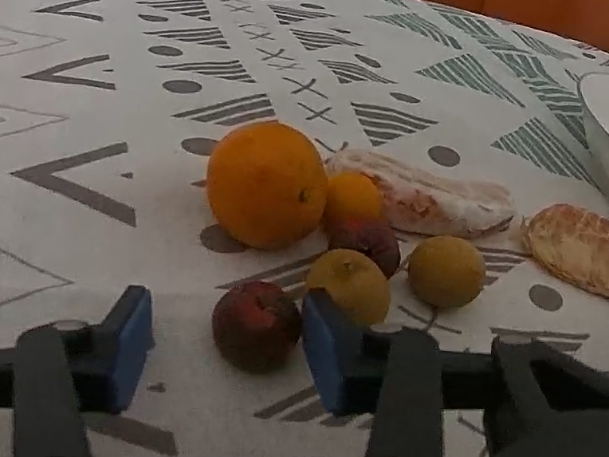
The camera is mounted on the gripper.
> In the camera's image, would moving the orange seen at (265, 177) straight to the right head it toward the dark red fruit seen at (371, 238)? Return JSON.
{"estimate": "yes"}
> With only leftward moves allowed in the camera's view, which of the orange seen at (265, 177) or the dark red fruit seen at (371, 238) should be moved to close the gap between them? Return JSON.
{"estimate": "the dark red fruit"}
